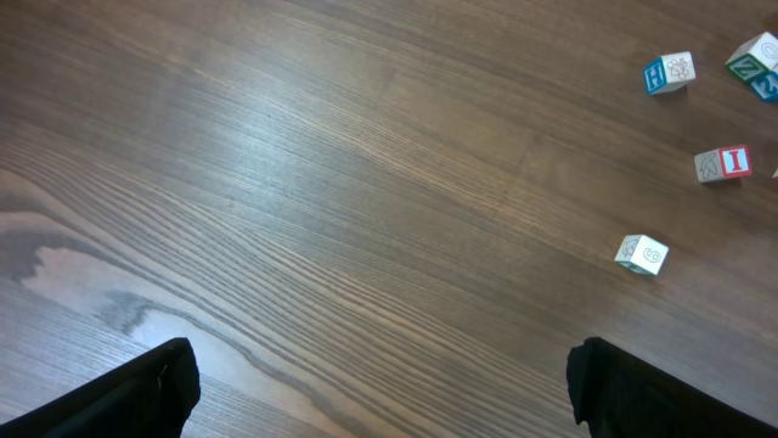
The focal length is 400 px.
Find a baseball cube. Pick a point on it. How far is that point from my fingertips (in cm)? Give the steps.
Where the fingertips would meet: at (385, 359), depth ≈ 9.5 cm
Baseball cube: at (641, 254), depth ≈ 38.3 cm
Ahead = object depth − fingertip depth = 38.3 − 9.5 = 28.8 cm
Right of the fingertips ≈ 24.7 cm
Down from the fingertips ≈ 0.0 cm
Distance = √(ahead² + right² + down²) = √(28.8² + 24.7² + 0.0²) = 37.9 cm
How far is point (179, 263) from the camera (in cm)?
40.7
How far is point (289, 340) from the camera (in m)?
0.401
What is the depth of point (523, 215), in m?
0.416
